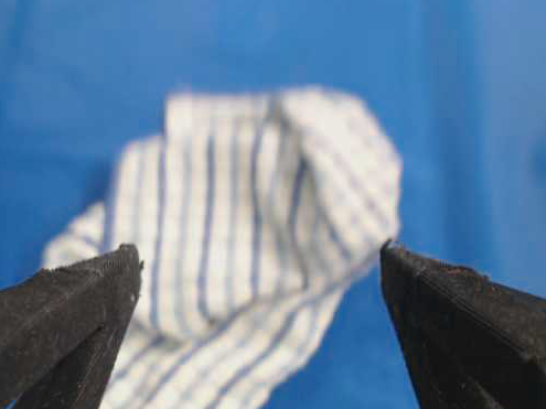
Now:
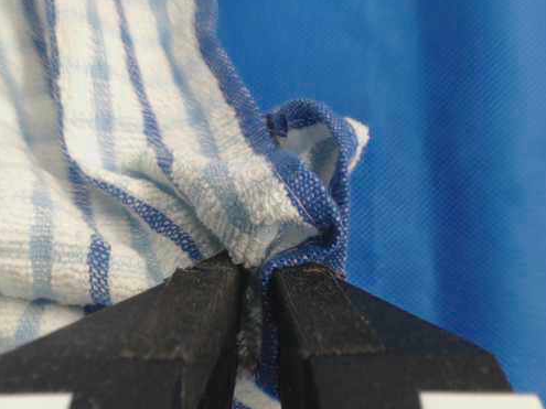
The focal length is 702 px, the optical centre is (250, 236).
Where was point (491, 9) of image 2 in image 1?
[485, 226]
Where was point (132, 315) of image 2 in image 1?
on the gripper
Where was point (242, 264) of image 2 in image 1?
moved
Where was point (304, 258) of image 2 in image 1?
moved
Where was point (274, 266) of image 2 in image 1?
moved
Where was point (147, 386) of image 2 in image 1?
on the gripper
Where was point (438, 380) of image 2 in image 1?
on the gripper
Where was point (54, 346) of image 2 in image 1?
on the gripper
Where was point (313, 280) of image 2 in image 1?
on the gripper
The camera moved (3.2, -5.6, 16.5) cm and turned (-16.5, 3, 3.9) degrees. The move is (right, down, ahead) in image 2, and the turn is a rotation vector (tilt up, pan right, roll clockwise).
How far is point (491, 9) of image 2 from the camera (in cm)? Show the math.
Match in image 1: (485, 226)
Lens distortion: small
Corrected for the turn = (485, 226) rotated by (16.5, -3, -3.9) degrees = (447, 3)
Shift in x = 447 - 491 = -44 px
Pixels from centre = 447 - 250 = 197 px
Depth = (focal length * move right - pixels from centre * move ahead) / shift = (702 * 3.2 - 197 * 16.5) / (-44) = (2246.4 - 3250.5) / (-44) = -1004.1 / (-44) = 22.8 cm
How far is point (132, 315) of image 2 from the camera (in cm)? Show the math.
Match in image 1: it moves with the camera, so can't triangulate
Depth by eye: about 10.9 cm
